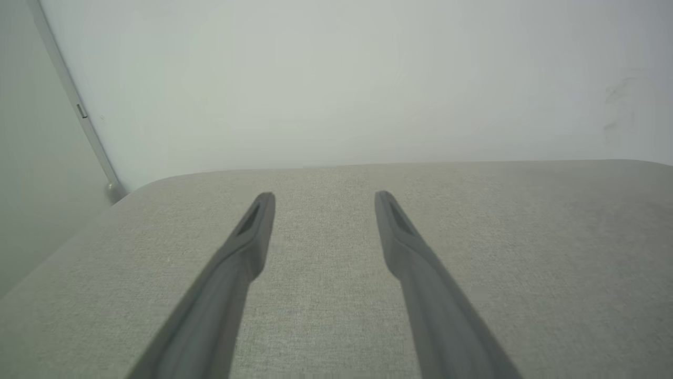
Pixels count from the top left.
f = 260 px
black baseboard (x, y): black baseboard not visible
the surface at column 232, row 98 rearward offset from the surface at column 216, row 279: 23 in
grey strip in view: yes
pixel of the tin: no tin in view
